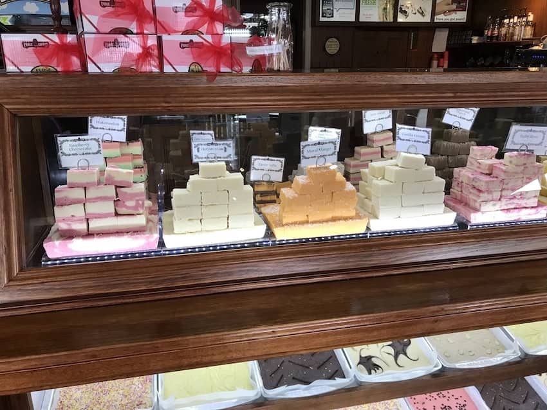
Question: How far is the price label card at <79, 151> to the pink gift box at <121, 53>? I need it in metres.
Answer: 0.31 m

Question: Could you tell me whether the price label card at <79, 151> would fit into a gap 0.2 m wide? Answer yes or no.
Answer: yes

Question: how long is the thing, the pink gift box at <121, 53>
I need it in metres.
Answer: 0.16 m

